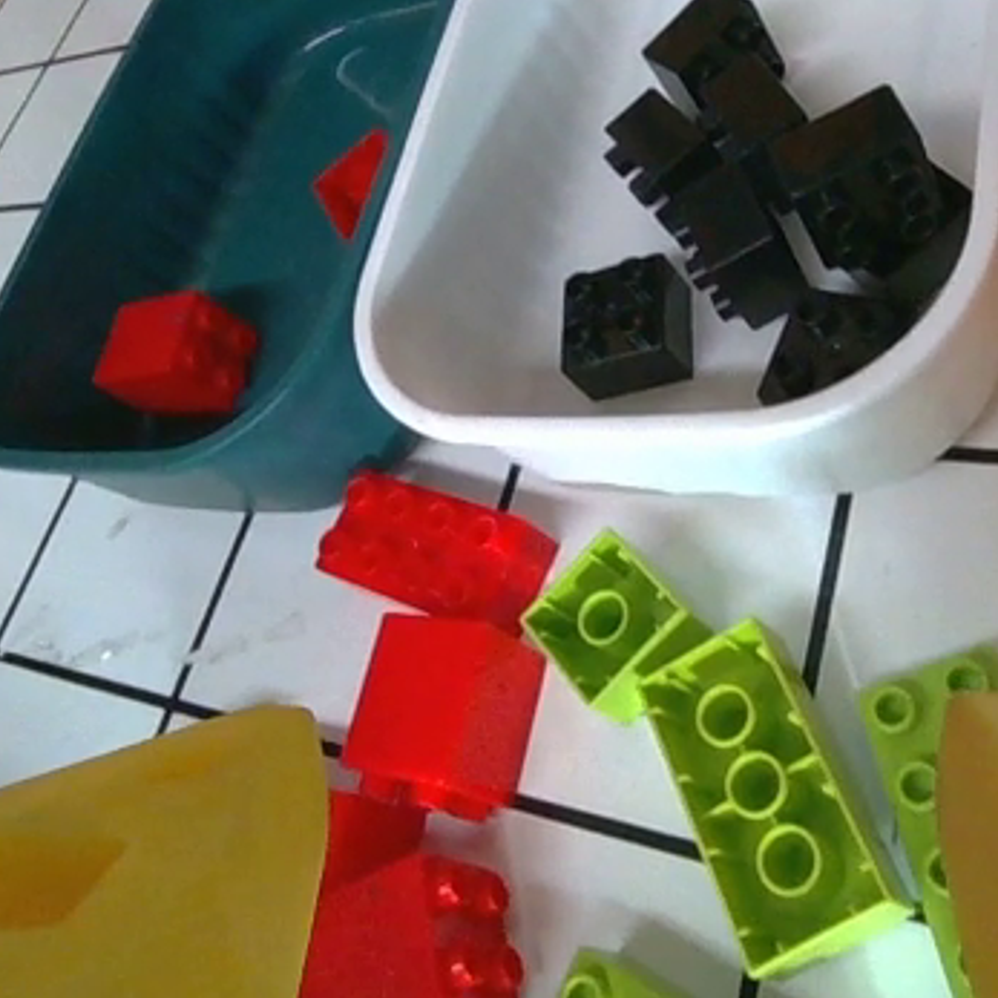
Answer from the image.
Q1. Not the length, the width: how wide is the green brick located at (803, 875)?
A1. 1.2 in

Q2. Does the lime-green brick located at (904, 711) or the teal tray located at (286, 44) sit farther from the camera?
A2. the teal tray

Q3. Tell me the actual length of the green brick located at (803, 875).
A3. 2.6 in

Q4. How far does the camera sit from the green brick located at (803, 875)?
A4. 8.8 in

